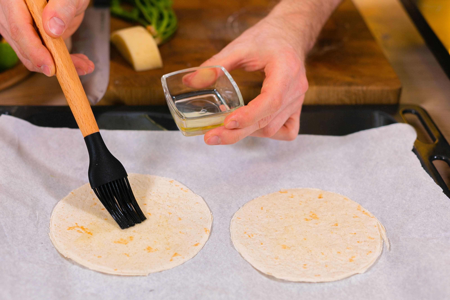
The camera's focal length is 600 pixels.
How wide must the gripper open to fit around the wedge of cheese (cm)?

4.2 cm.

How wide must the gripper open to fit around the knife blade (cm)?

4.6 cm.

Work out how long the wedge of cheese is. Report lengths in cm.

6.8 cm.

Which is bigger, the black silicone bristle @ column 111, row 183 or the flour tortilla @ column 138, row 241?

The flour tortilla.

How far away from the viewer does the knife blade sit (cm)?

73.3 cm.

